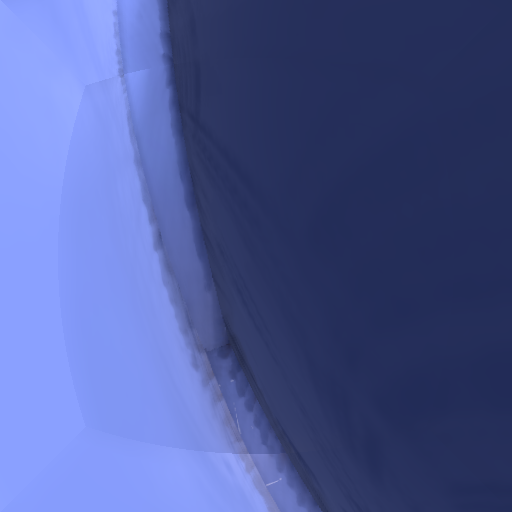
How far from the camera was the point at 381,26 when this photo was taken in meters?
0.081

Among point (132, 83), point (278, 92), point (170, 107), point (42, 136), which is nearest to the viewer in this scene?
point (42, 136)

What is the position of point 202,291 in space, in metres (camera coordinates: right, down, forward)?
(-0.253, 0.168, 1.166)

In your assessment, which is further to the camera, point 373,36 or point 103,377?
point 373,36

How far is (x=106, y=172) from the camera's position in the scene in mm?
169

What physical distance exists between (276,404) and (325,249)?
0.676 metres

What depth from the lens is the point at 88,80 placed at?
132mm

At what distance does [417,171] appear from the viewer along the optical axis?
0.107 meters

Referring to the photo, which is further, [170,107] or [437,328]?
[170,107]

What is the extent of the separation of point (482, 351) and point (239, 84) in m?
0.343

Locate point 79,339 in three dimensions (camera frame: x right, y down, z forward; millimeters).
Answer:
(-55, 26, 62)

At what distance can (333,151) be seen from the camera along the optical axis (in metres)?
0.164

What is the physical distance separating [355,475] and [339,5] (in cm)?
55.5

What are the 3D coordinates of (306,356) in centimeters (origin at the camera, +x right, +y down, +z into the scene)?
(7.2, 14.4, 33.7)

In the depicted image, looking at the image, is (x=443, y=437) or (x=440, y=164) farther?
(x=443, y=437)

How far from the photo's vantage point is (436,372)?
123mm

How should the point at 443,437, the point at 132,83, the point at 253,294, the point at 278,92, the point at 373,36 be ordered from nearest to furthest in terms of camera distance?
the point at 373,36 < the point at 443,437 < the point at 278,92 < the point at 253,294 < the point at 132,83

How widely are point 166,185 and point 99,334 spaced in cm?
84.0

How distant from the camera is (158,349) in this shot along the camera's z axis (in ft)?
0.579

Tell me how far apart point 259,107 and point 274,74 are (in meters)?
0.051

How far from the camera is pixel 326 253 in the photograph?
217 mm

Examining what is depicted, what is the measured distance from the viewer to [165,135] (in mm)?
731

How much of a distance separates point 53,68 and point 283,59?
17.5cm
